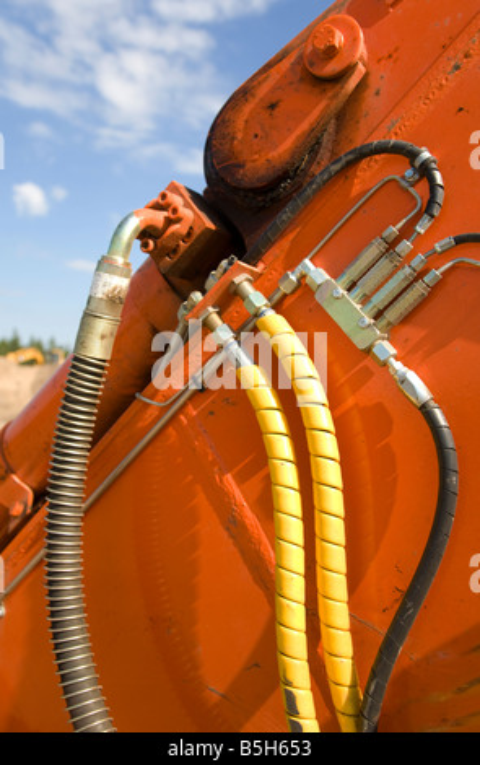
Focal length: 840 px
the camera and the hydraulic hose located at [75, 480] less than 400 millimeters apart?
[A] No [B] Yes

[A] No

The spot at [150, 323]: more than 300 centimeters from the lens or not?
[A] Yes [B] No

[B] No

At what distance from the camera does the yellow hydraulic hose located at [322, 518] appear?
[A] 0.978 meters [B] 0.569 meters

[A] 0.978 meters

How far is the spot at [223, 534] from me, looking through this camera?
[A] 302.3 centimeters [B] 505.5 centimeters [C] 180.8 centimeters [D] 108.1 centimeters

[D] 108.1 centimeters

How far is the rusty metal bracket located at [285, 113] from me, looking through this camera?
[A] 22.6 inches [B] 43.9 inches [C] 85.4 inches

[B] 43.9 inches

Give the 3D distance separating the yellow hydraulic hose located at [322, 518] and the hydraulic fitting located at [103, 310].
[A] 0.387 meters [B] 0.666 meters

[A] 0.387 meters

